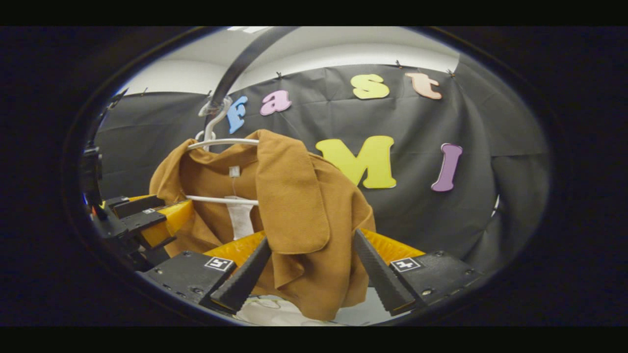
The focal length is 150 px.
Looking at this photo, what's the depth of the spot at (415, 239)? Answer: Maybe 0.593 m.
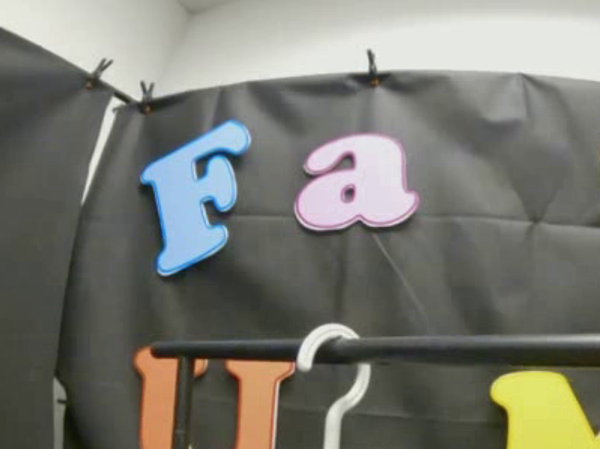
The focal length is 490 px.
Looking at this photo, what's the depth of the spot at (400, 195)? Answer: Maybe 0.836 m.
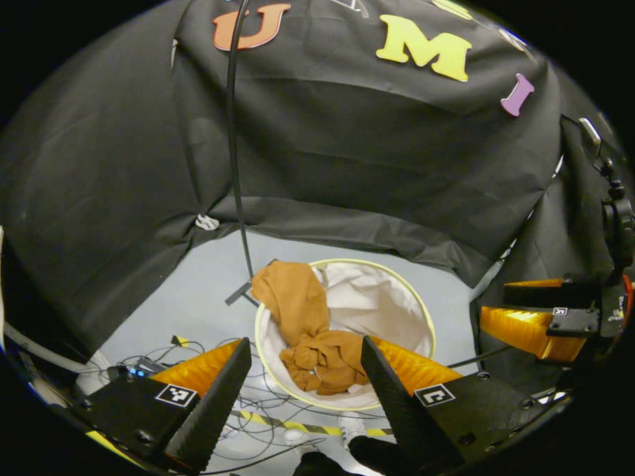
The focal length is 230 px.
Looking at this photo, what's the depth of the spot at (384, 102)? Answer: Maybe 0.620 m.
